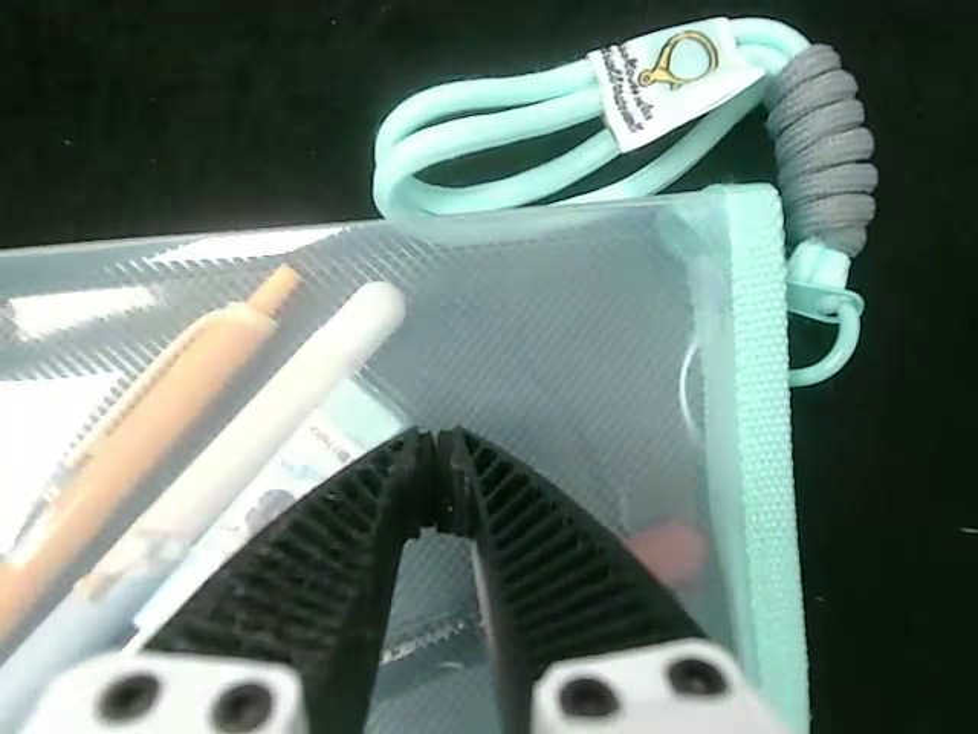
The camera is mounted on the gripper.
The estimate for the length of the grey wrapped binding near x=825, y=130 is 40 mm.
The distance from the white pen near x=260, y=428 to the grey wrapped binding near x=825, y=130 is 125 mm.
